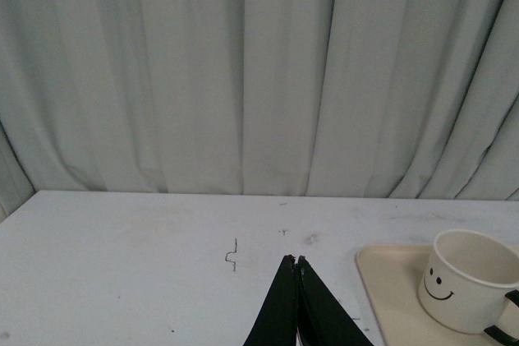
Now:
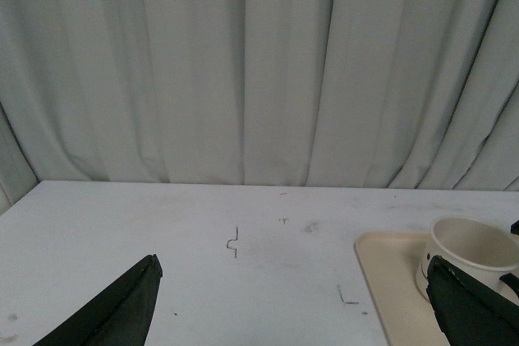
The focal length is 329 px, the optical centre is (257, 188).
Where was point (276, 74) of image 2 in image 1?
[275, 84]
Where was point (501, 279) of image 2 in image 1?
[506, 295]
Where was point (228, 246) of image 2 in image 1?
[227, 259]
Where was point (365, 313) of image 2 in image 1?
[366, 329]
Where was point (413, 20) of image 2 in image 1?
[414, 30]
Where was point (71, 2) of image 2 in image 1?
[68, 12]
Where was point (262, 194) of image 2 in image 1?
[261, 204]
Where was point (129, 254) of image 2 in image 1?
[126, 267]
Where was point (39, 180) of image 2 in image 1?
[35, 190]
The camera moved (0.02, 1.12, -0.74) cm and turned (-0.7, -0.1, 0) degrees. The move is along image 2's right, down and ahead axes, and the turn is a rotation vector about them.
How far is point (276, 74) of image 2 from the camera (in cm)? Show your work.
In image 1: (275, 84)
Lens distortion: small
Corrected for the turn = (275, 84) rotated by (0.7, 0.1, 0) degrees = (276, 80)
Shift in y = 80 − 74 = 6 px, too small to triangulate
Estimated depth ≈ 48.4 cm
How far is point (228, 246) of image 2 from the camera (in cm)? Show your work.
In image 1: (227, 259)
Lens distortion: small
Corrected for the turn = (227, 259) rotated by (0.7, 0.1, 0) degrees = (228, 255)
Shift in y = 255 − 246 = 9 px, too small to triangulate
Estimated depth ≈ 48.1 cm
